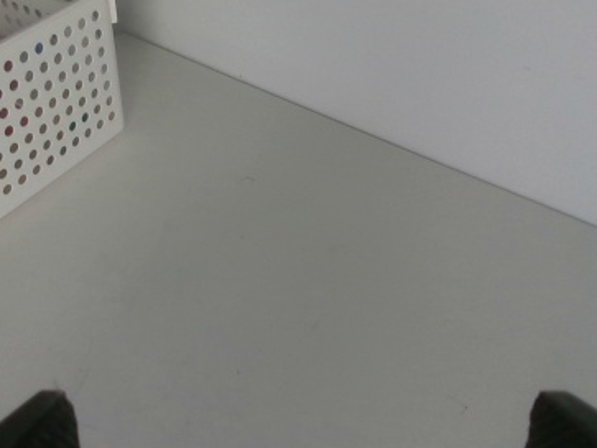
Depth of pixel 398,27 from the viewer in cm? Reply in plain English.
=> The camera is separated from pixel 398,27 by 58.8 cm.
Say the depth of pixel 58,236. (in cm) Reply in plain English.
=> The camera is separated from pixel 58,236 by 59.1 cm.
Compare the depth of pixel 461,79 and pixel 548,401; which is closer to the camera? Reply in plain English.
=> Comparing pixel 461,79 and pixel 548,401, the smaller distance from the camera belongs to pixel 548,401.
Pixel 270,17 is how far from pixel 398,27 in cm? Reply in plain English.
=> Going straight from pixel 398,27 to pixel 270,17 covers 13.0 cm.
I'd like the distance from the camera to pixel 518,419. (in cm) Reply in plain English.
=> Pixel 518,419 is at a depth of 46.0 cm.
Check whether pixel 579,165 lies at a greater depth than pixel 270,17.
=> Nope
